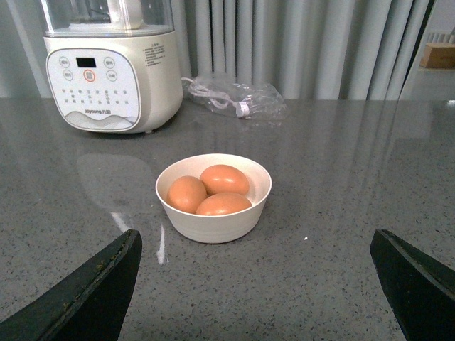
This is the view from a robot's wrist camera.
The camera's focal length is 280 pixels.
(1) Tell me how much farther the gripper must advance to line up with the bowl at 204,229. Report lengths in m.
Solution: Close to 0.122 m.
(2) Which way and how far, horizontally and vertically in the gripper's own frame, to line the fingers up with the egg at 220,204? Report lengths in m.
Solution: To center the egg at 220,204 on the tool axis, the gripper moves 0.015 m left and 0.087 m down.
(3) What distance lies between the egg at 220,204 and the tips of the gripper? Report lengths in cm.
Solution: I estimate 16.5 cm.
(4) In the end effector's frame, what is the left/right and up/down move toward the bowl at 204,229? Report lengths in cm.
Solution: The gripper should go 3.0 cm left and 10.3 cm down.
